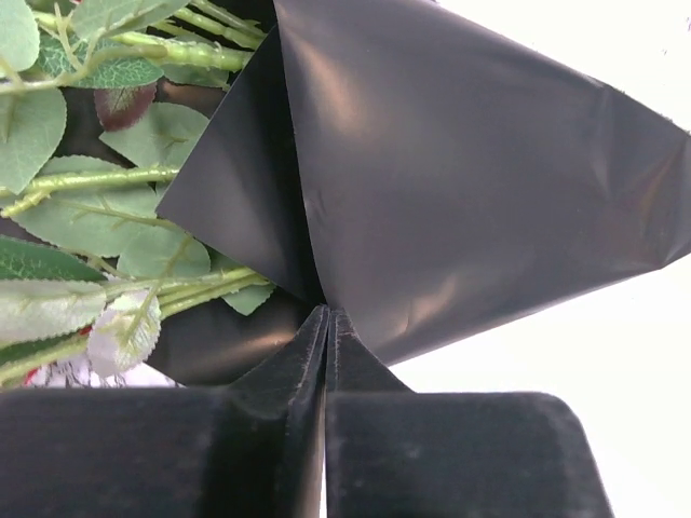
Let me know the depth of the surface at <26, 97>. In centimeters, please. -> 11.5
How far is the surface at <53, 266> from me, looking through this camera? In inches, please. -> 4.7
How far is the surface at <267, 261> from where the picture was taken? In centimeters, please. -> 15.1
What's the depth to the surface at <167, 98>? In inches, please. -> 6.4
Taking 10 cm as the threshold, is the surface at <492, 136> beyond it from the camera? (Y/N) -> Y
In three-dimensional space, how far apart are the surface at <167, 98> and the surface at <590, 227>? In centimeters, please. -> 19.1
